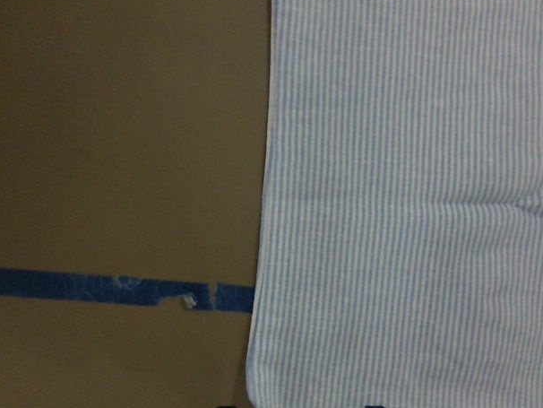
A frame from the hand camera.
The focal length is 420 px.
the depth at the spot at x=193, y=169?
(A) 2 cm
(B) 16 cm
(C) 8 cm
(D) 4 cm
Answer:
(B)
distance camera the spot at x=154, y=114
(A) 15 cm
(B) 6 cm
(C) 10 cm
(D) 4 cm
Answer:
(A)
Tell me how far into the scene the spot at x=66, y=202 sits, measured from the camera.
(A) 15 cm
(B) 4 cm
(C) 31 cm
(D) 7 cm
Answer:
(A)
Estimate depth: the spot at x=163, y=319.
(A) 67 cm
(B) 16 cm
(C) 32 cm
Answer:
(B)
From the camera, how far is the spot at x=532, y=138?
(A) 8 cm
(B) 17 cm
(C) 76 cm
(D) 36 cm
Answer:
(B)
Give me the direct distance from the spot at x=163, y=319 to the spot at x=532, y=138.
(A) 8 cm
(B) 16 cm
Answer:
(B)
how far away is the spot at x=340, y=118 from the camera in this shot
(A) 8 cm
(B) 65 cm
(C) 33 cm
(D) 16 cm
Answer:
(D)
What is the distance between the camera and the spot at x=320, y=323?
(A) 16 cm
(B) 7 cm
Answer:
(A)
